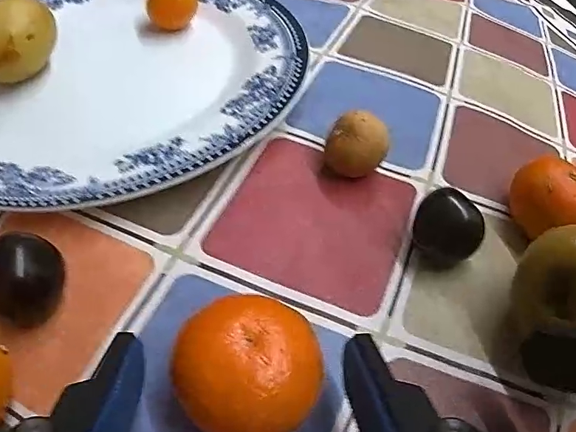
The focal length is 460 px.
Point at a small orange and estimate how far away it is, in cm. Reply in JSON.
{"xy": [246, 367], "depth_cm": 10.1}
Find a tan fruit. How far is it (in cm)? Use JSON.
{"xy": [357, 144], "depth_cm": 16.8}
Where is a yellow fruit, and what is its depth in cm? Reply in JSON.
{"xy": [16, 31], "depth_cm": 19.1}
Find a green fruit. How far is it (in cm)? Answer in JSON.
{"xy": [574, 278], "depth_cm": 11.0}
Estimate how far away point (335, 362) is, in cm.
13.5
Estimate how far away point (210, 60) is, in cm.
22.6
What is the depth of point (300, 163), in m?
0.19
